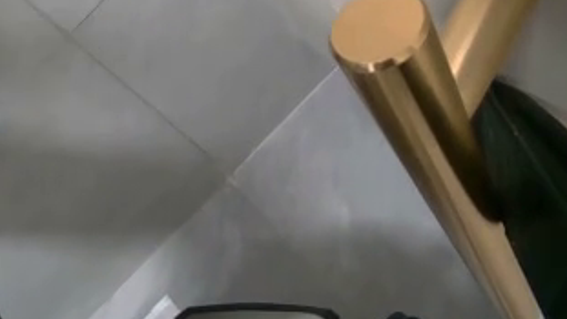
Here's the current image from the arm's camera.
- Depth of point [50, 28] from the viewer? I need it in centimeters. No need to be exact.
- around 63 cm
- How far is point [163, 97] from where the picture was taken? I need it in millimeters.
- around 780 mm
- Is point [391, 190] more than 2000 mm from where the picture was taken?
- no
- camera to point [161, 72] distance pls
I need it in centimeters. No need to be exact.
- around 76 cm
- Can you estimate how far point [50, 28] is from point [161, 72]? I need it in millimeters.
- around 164 mm
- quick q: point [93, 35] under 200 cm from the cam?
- yes
